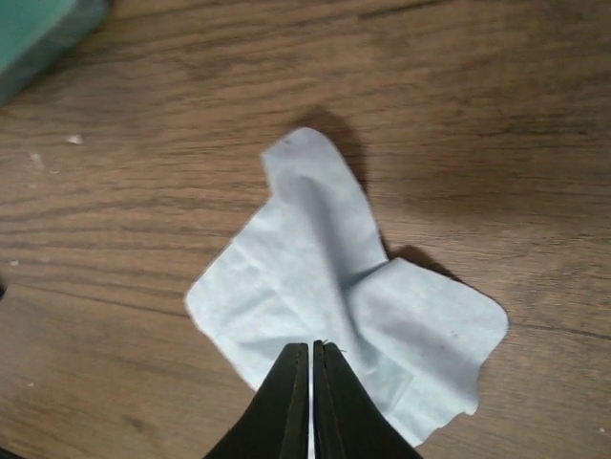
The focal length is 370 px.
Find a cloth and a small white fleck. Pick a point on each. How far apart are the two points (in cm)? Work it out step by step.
Cloth: at (306, 274), depth ≈ 14.4 cm
Small white fleck: at (74, 139), depth ≈ 18.8 cm
Offset in the image plane ≈ 13.4 cm
Depth offset = 18.8 − 14.4 = 4.4 cm
Total distance = √(offset in the image plane² + depth offset²) = √(13.4² + 4.4²) = 14.1 cm
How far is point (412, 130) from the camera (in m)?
0.123
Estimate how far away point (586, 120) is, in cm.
10.3
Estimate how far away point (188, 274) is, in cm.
18.3
